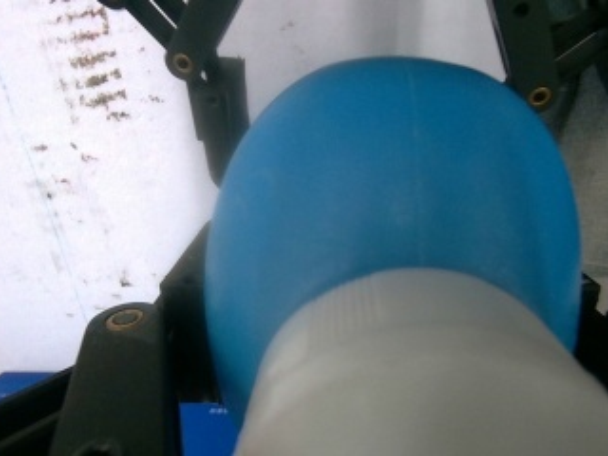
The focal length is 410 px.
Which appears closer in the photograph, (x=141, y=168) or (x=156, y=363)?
(x=156, y=363)

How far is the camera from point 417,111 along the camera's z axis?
81 millimetres

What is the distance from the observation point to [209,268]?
9.1 cm

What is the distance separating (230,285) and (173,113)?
0.624 feet

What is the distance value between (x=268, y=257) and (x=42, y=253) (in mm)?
279

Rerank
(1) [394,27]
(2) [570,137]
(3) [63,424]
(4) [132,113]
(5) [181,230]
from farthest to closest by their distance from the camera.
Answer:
1. (2) [570,137]
2. (5) [181,230]
3. (4) [132,113]
4. (1) [394,27]
5. (3) [63,424]

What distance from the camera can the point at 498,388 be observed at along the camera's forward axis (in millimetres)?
51

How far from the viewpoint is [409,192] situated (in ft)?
0.25

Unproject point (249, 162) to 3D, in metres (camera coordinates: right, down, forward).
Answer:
(-0.011, -0.014, 0.087)

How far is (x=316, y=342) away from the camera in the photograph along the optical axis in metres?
0.06

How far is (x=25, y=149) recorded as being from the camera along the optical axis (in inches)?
10.56

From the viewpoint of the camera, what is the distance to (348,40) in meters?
0.22

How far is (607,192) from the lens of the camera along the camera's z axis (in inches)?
13.56

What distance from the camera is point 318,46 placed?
22.3 cm

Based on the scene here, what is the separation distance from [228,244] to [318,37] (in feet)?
0.57

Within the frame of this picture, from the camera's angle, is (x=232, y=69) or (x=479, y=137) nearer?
(x=479, y=137)

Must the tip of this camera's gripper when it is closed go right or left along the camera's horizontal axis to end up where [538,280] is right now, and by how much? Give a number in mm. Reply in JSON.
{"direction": "right", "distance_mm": 31}

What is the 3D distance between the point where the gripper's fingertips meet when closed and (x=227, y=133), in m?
0.05

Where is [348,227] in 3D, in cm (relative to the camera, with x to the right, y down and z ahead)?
(0.8, 0.0, 7.8)

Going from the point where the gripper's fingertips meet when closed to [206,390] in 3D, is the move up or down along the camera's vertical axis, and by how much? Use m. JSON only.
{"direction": "down", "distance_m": 0.030}

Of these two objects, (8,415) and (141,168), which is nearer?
(8,415)

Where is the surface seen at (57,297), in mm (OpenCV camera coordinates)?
(-182, 51, 309)

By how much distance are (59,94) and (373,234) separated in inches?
9.89

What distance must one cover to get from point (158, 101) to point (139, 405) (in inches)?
8.51

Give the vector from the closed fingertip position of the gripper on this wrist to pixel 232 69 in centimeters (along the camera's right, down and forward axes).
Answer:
(-3.3, -5.2, 0.3)

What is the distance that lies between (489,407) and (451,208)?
3.8cm

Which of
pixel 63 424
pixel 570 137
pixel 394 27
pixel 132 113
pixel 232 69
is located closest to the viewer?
pixel 63 424
